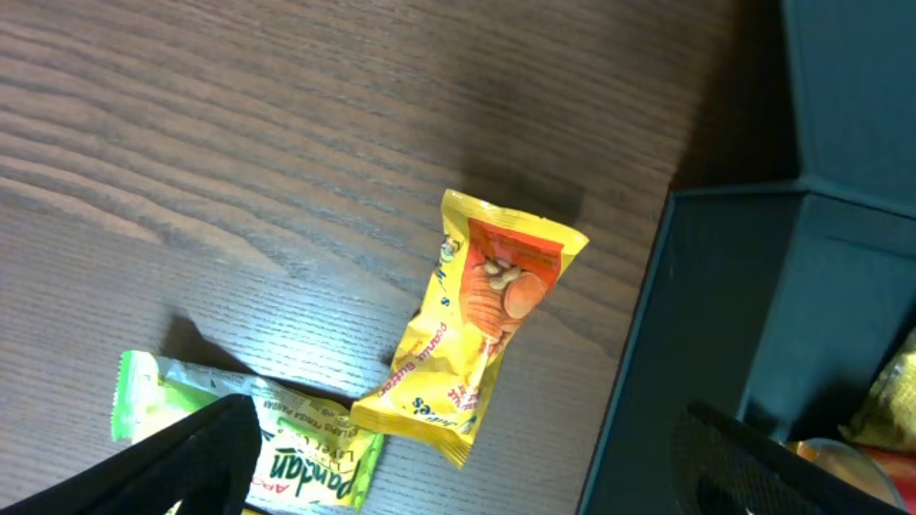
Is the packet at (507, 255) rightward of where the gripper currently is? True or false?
true
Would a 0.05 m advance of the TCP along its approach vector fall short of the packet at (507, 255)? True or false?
true
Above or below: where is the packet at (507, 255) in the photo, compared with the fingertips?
above
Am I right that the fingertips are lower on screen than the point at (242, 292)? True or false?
true
